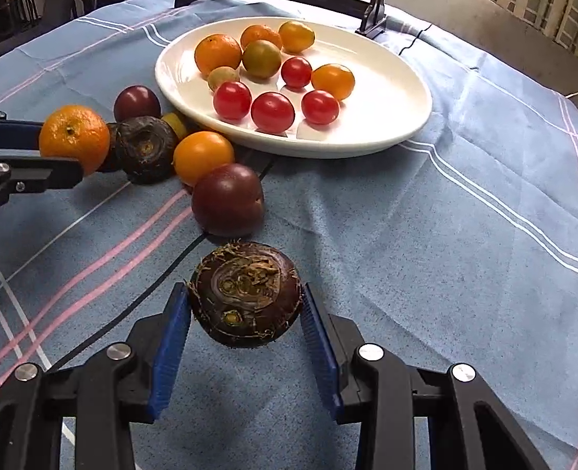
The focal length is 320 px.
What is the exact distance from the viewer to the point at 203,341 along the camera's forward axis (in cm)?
14.7

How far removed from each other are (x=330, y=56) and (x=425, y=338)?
1.025 ft

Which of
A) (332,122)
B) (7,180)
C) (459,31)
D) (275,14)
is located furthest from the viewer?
(459,31)

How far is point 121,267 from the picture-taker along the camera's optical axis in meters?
0.162

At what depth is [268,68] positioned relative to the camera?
268 millimetres

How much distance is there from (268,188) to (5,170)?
0.515 ft

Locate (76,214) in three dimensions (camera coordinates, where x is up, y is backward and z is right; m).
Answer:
(0.011, -0.176, -0.137)

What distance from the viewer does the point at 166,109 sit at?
25.1cm

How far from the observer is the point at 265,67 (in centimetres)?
26.6

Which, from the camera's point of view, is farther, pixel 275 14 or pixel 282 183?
pixel 275 14

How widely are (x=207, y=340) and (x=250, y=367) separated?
25 millimetres

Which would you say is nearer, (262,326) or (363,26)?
(262,326)

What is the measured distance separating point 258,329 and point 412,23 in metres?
0.630

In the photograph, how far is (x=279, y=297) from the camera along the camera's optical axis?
0.112m

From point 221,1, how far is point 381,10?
0.281 metres

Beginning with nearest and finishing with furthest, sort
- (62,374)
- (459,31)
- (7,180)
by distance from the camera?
1. (62,374)
2. (7,180)
3. (459,31)

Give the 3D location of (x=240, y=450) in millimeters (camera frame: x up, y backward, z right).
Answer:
(-97, -119, -18)

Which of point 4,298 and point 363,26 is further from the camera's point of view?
point 363,26

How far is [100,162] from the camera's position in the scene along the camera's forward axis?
153 mm

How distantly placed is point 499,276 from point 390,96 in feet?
0.646

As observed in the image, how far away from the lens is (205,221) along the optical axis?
0.171 m

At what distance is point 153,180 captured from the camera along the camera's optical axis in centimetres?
20.1

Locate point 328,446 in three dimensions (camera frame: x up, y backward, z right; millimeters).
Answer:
(-97, -124, 21)
